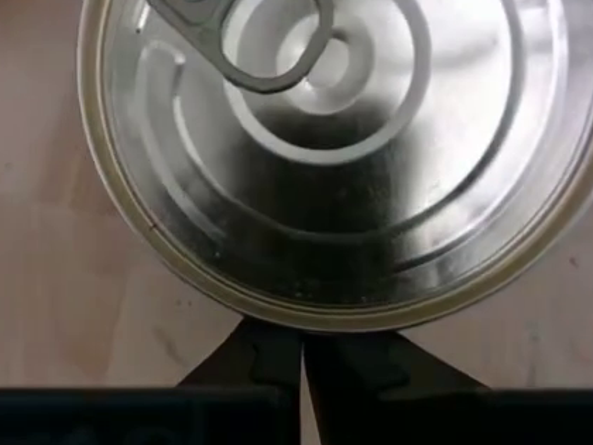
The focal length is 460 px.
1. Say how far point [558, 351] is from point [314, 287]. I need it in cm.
8.3
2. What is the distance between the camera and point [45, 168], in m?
0.120
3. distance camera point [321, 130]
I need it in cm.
9.8
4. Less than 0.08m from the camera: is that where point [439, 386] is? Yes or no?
Yes.
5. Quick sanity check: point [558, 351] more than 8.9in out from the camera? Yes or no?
No.
